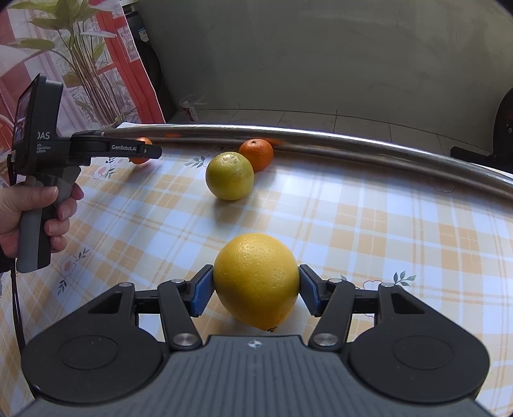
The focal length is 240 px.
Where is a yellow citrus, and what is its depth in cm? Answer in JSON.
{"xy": [256, 281], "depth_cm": 11.3}
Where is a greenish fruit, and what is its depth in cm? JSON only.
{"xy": [229, 175], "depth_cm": 21.7}
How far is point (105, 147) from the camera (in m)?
0.190
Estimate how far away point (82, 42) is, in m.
0.458
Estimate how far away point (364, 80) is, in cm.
97.0
